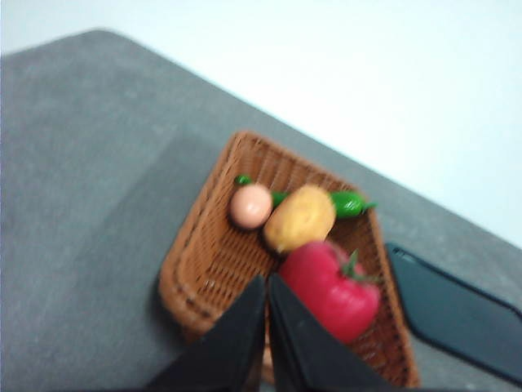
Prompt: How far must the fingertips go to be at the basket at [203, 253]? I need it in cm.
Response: 18.6cm

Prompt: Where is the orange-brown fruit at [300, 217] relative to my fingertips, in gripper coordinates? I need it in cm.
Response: 3.0cm right, 6.9cm down and 21.2cm forward

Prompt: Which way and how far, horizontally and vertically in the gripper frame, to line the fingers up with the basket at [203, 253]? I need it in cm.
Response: 5.3cm left and 7.8cm down

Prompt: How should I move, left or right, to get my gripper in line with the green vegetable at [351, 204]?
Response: Right

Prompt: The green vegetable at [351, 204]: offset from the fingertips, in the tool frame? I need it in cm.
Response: 9.9cm right, 9.2cm down and 30.4cm forward

